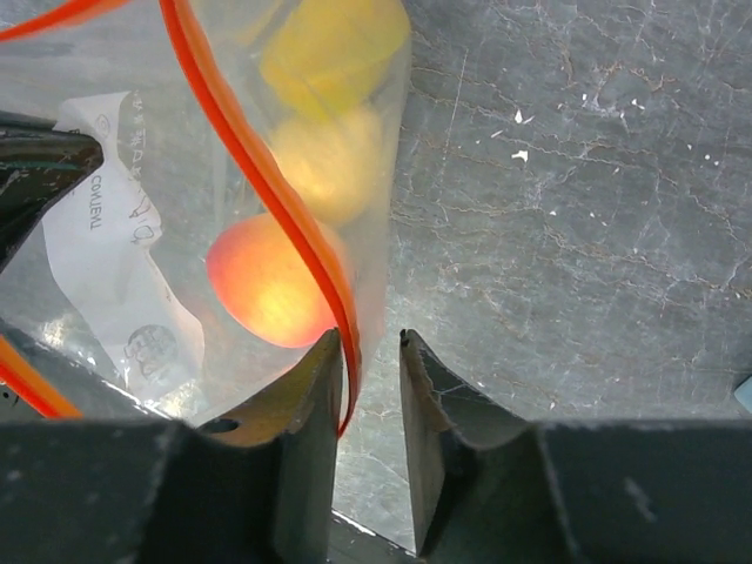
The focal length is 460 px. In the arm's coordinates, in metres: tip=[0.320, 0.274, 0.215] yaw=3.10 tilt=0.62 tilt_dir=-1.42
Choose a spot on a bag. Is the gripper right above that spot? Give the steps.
Bag: pixel (205, 141)
Where the gripper would land: (408, 230)
Gap right in the picture ≈ -0.151 m
Gap up in the picture ≈ 0.064 m
Picture right, in the arm's axes = (cos(yaw), sin(yaw)) = (cos(3.10), sin(3.10)) = (-0.999, 0.042)
Picture up, in the arm's axes = (-sin(yaw), cos(yaw)) = (-0.042, -0.999)
Move = gap right × picture right + gap up × picture up = -0.151 × (-0.999, 0.042) + 0.064 × (-0.042, -0.999) = (0.148, -0.070) m
Target = tip + move = (0.320, 0.274) + (0.148, -0.070) = (0.468, 0.204) m
Length of the move = √(0.148² + (-0.070)²) = 0.164 m
Lined up (within 0.02 m)? 0.164 ≥ 0.02, so no
